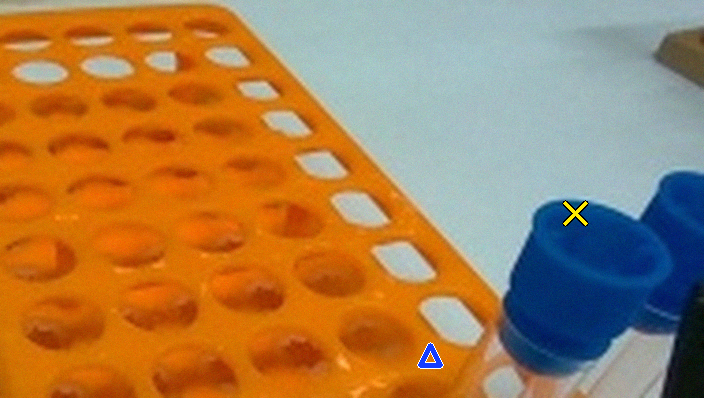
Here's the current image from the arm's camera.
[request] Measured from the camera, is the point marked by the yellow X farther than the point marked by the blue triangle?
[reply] no
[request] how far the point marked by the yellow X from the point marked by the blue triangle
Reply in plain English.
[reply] Roughly 8.6 centimetres in a straight line.
